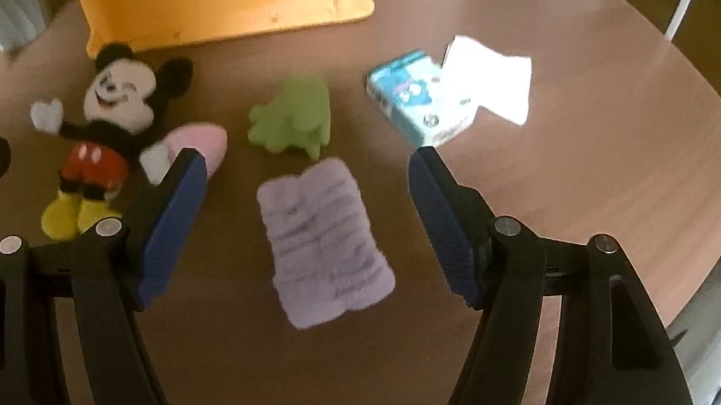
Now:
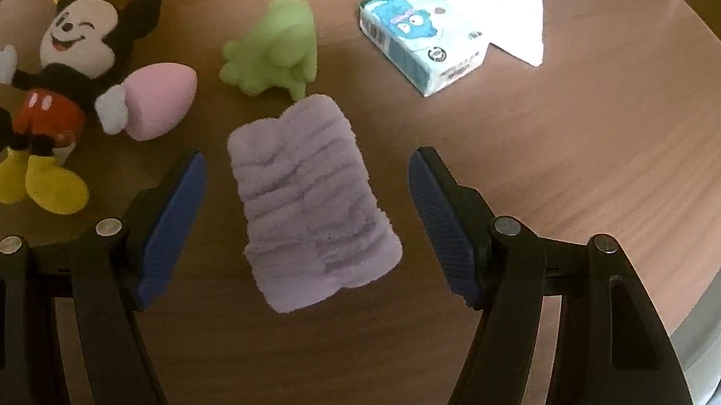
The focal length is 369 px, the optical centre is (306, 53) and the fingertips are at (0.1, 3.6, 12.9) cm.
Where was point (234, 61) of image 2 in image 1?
[260, 124]
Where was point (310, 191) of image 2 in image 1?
[324, 235]
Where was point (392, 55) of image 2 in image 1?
[394, 119]
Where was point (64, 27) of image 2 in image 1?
[108, 87]
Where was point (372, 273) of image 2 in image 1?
[371, 298]
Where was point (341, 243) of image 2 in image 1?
[348, 275]
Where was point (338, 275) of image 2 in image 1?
[345, 299]
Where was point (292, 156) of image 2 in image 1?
[310, 207]
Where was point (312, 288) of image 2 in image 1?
[324, 310]
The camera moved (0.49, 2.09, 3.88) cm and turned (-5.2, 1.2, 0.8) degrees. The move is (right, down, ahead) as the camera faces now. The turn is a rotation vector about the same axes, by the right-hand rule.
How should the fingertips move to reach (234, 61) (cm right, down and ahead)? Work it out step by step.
Same point in image 1: (260, 124)
Lens distortion: small
Corrected for the turn = (260, 124) rotated by (5.2, -1.2, -0.8) degrees = (254, 91)
Shift in y = 91 - 61 = 30 px
Pixels from centre = 91 - 53 = 38 px
Depth = (focal length × move down - pixels from centre × move ahead) / shift = (369 × 2.09 - 38 × 3.88) / 30 = (771.21 - 147.44) / 30 = 623.77 / 30 = 20.8 cm
Right of the camera = (x - centre x) × depth / focal length = (234 - 306) × 20.8 / 369 = -4.1 cm
Down from the camera = (y - centre y) × depth / focal length = (61 - 53) × 20.8 / 369 = 0.5 cm
Offset = (right, down, depth) - fingertips = (-4.1, 0.5, 20.8) - (0.1, 3.6, 12.9) = (-4.2, -3.1, 7.9) cm
Would closing now pinch that exact spot? no
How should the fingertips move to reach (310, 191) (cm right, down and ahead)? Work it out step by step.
Same point in image 1: (324, 235)
Lens distortion: too large to triangulate
Depth ≈ 12.7 cm
Right of the camera ≈ 0.2 cm
Down from the camera ≈ 5.0 cm
Offset = (right, down, depth) - fingertips = (0.2, 5.0, 12.7) - (0.1, 3.6, 12.9) = (0.1, 1.4, -0.2) cm
Would closing now pinch that exact spot? maybe
